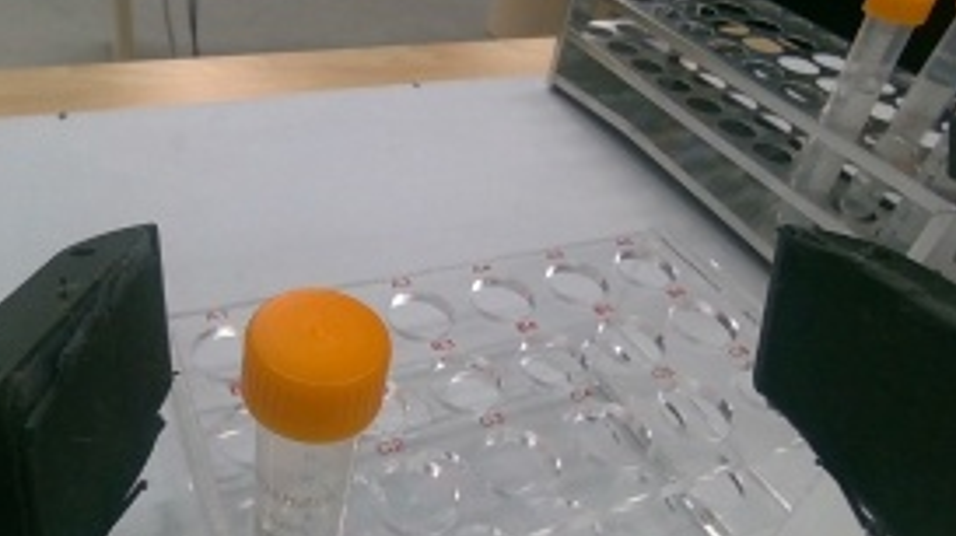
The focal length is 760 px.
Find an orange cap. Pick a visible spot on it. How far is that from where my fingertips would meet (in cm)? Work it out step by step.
Where the fingertips would meet: pixel (454, 299), depth: about 11.2 cm
Orange cap: pixel (316, 359), depth: about 10.2 cm
Ahead = object depth - fingertip depth = 10.2 - 11.2 = -1.0 cm
Right of the fingertips: about -1.9 cm
Down from the fingertips: about 0.7 cm
Total distance = sqrt(ahead^2 + right^2 + down^2) = sqrt((-1.0)^2 + (-1.9)^2 + 0.7^2) = 2.3 cm
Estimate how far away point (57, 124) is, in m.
0.373
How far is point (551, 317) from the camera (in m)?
0.194
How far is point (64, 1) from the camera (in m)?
2.307
